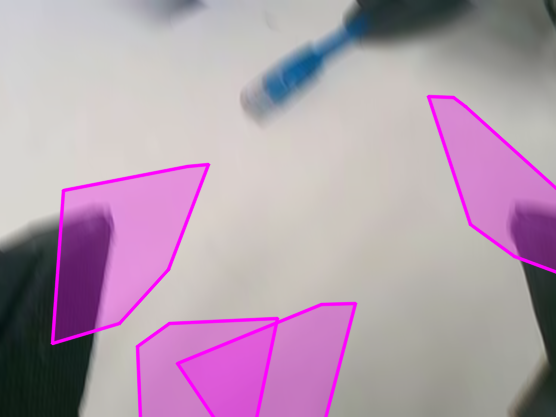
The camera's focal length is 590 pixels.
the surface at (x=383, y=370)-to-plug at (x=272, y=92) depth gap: 1.8 inches
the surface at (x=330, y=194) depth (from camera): 8.4 inches
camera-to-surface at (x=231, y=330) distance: 7.1 inches
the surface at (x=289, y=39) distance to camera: 10.0 inches
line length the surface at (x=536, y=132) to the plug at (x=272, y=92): 4.4 inches
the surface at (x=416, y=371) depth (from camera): 7.2 inches
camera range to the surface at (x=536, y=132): 9.5 inches
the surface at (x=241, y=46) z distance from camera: 9.8 inches
